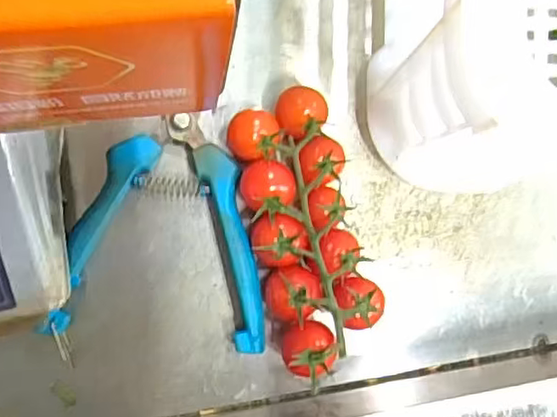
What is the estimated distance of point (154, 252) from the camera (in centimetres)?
30.7

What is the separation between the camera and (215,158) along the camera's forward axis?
0.996 ft

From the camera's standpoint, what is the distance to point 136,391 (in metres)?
0.30

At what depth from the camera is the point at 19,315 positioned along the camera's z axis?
0.847 feet

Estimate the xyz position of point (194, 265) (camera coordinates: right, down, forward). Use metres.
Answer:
(-0.044, 0.029, 0.309)

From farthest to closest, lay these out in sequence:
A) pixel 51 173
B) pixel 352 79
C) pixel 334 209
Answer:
pixel 352 79 > pixel 334 209 > pixel 51 173

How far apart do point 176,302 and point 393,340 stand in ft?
0.38

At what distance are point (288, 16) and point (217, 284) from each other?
0.488 feet

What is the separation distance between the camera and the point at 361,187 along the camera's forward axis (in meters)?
0.33

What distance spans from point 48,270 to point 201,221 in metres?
0.08

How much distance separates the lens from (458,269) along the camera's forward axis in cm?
32.8

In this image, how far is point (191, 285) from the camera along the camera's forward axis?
12.16 inches

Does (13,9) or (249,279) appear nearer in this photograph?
(13,9)

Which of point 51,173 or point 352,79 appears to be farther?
point 352,79

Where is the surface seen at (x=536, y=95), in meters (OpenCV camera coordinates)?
(0.140, -0.061, 0.324)

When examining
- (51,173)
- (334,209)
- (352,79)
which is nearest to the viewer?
(51,173)

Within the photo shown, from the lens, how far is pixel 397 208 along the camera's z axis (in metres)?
0.33

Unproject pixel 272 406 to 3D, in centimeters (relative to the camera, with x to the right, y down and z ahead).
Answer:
(-0.3, 10.2, 31.0)

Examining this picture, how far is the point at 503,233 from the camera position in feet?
1.10

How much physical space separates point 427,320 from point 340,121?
0.12 m

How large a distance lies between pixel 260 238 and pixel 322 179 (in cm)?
4.2

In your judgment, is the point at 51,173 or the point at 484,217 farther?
the point at 484,217

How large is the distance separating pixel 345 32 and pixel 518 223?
0.472ft
